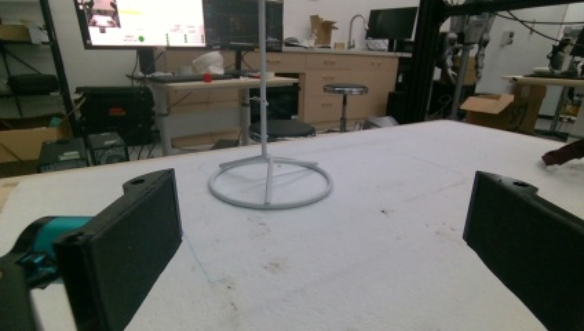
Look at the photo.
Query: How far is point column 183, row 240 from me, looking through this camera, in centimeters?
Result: About 23.2cm
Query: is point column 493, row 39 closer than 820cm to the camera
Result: Yes
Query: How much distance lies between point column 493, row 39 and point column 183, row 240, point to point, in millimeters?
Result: About 4636mm
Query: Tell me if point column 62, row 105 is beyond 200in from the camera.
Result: No
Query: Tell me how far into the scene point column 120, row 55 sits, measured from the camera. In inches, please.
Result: About 103.2in
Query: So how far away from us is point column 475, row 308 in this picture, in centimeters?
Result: About 17.6cm
